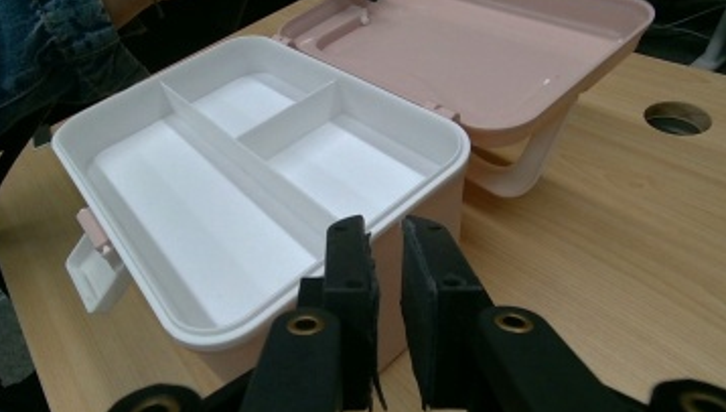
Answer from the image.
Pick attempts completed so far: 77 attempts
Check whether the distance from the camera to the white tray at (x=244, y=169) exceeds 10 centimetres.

Yes

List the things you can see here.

A pink box with an open lid, a white divided tray, a wooden table with a round hole, black gripper fingers and some blue denim-like fabric.

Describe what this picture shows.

A black gripper is in front of an open pink box with an empty white divided tray, on a wooden table.

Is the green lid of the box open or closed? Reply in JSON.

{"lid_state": "open", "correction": "the lid is pink, not green"}

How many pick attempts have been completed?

77 attempts

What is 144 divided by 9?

144 divided by 9 is 16.

